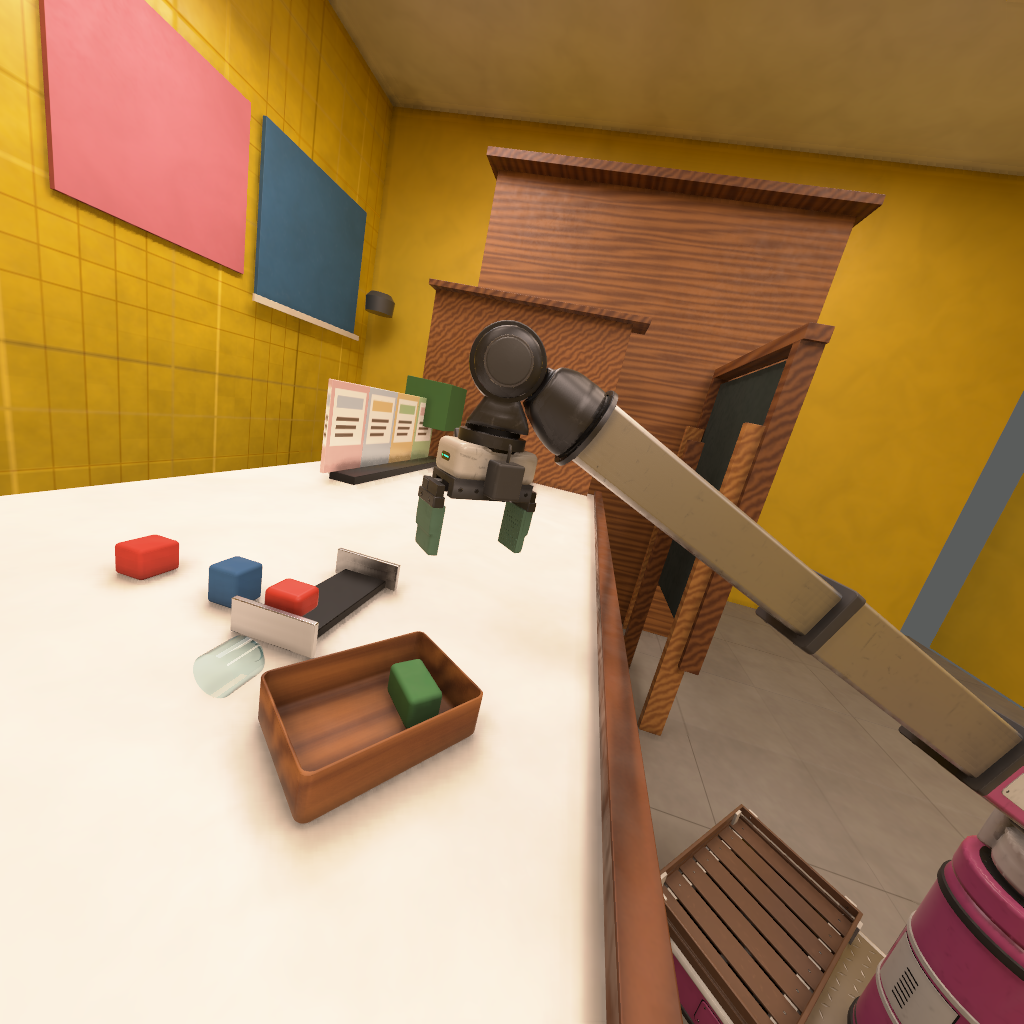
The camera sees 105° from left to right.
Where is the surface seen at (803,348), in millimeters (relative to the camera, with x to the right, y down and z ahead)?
(1116, -626, 1498)

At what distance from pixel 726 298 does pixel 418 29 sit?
10.113ft

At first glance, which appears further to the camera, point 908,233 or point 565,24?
point 908,233

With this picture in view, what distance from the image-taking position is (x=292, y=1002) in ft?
0.761

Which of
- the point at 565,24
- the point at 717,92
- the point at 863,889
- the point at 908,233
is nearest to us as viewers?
the point at 863,889

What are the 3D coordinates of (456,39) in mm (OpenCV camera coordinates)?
(-417, -3547, 2937)

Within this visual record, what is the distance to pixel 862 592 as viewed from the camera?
12.517ft

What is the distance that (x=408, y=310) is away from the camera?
4142 millimetres

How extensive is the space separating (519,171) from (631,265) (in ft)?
3.170

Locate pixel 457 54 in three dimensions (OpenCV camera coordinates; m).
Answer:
(-0.427, -3.580, 3.062)

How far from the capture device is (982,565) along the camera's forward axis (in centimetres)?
376.2

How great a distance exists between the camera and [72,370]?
6.599ft

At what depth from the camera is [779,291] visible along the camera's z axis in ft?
7.976

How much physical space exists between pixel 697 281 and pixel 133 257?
3.277 meters

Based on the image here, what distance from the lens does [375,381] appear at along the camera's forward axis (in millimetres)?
4369

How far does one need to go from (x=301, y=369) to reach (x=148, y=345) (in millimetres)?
1261

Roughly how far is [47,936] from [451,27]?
181.28 inches

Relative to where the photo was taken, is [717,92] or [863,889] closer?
[863,889]

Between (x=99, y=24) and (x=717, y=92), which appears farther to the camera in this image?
(x=717, y=92)

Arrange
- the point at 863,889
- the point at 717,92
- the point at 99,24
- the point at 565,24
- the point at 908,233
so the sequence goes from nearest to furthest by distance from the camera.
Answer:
the point at 863,889 → the point at 99,24 → the point at 565,24 → the point at 717,92 → the point at 908,233

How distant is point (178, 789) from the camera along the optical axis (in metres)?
0.328

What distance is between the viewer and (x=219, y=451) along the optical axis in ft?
9.620

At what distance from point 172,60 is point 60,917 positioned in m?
3.533
